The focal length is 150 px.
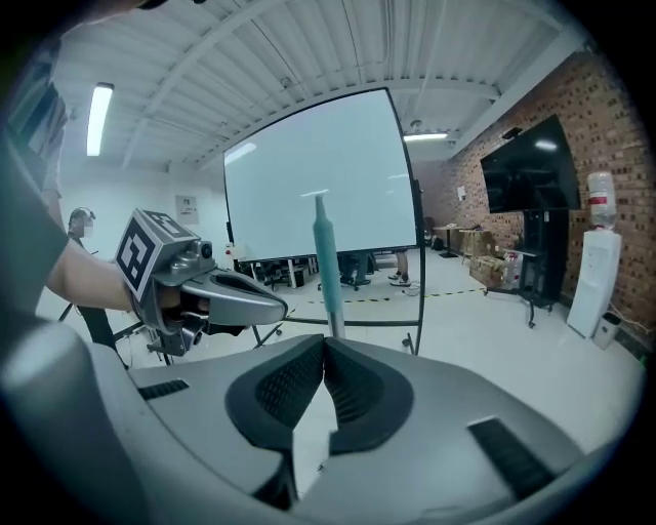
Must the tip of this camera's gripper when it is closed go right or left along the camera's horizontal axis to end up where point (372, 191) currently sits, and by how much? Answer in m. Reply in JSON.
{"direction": "right", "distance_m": 0.251}

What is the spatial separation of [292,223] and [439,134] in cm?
311.0

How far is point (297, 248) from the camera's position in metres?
0.891

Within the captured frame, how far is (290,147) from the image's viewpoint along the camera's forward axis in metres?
0.766

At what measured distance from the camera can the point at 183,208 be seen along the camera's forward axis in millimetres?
2320

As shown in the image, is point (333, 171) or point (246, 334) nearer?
point (333, 171)

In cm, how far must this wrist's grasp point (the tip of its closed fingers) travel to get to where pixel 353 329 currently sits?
146.9

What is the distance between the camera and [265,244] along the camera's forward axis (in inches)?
37.74

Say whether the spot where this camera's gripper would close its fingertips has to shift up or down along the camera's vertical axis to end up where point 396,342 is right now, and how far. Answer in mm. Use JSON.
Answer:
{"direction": "down", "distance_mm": 623}

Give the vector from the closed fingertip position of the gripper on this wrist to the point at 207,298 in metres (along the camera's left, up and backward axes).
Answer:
(0.101, 0.017, -0.017)

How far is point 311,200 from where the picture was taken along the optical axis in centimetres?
80.2

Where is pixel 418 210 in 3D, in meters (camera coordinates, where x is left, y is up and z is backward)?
(-0.452, 0.235, -0.642)

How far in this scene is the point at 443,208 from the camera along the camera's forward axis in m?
3.371

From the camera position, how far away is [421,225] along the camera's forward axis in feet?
2.140

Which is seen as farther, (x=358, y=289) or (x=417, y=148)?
(x=417, y=148)

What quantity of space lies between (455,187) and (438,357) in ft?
12.727

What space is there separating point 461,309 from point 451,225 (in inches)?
114.66

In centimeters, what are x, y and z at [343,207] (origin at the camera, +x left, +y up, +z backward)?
(-10.8, 27.0, -75.8)

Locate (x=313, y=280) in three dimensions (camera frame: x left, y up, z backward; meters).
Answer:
(0.194, -0.403, -3.134)

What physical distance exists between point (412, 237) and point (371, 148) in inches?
19.12

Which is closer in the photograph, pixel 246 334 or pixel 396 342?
pixel 396 342

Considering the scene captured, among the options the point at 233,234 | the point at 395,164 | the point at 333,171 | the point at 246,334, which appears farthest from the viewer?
the point at 246,334

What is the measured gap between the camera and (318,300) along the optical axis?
7.102 ft

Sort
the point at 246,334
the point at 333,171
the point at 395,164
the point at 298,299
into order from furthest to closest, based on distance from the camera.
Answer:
the point at 298,299 > the point at 246,334 > the point at 333,171 > the point at 395,164

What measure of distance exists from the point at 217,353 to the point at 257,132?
189.6cm

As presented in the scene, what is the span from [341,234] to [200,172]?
146.34 inches

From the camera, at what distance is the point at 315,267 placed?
3660mm
